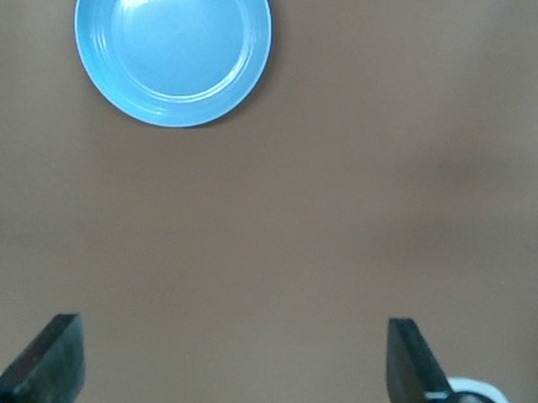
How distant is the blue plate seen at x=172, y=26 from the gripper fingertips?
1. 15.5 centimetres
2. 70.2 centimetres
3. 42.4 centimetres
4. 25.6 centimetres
3
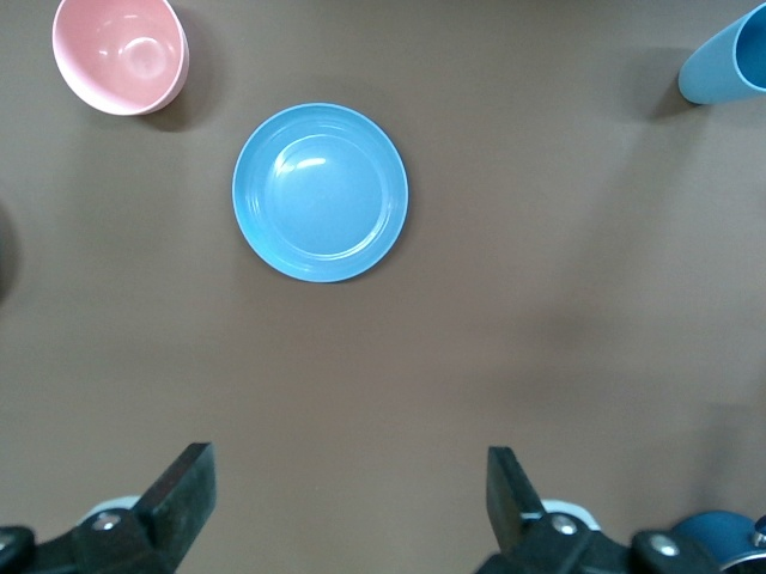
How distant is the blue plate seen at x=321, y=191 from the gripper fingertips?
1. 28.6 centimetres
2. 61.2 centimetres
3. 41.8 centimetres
3
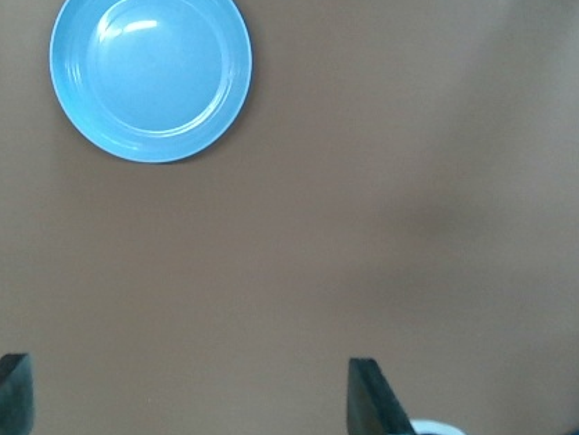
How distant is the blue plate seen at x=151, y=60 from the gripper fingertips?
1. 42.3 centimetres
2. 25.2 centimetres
1
